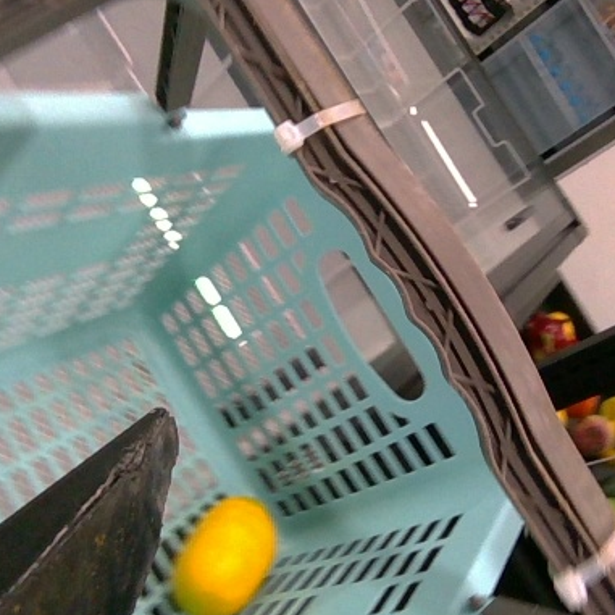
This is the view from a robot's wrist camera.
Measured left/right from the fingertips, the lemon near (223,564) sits 10 centimetres to the left.
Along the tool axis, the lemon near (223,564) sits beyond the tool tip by 17 centimetres.
